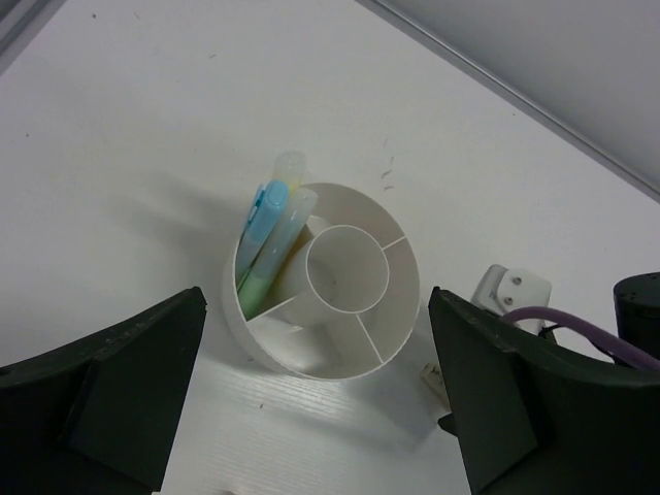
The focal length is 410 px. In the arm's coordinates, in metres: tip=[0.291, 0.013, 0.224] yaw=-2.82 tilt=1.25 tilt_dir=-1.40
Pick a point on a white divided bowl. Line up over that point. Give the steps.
White divided bowl: at (352, 345)
Where the gripper would land: (220, 353)
Gap right in the picture ≈ 0.091 m
Gap up in the picture ≈ 0.002 m
Picture right, in the arm's axes = (cos(yaw), sin(yaw)) = (cos(-2.82), sin(-2.82)) = (-0.949, -0.316)
Picture up, in the arm's axes = (-sin(yaw), cos(yaw)) = (0.316, -0.949)
Move = gap right · picture right + gap up · picture up = 0.091 · (-0.949, -0.316) + 0.002 · (0.316, -0.949) = (-0.086, -0.031) m
Goal = tip + move = (0.291, 0.013) + (-0.086, -0.031) = (0.205, -0.018) m
Length of the move = √((-0.086)² + (-0.031)²) = 0.091 m
Lined up before moving (within 0.02 m)? 0.091 ≥ 0.02, so no
